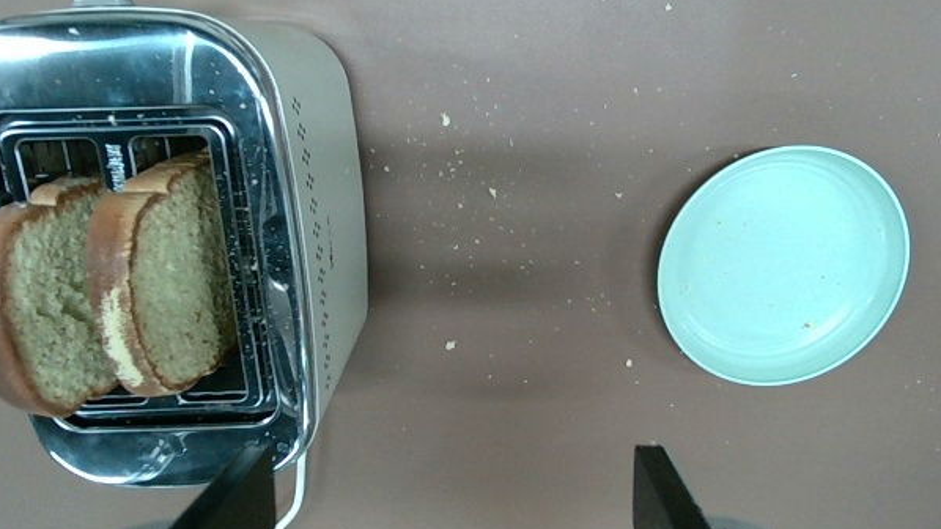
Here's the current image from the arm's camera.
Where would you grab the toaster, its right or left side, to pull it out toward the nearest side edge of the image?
Left
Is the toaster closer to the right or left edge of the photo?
Left
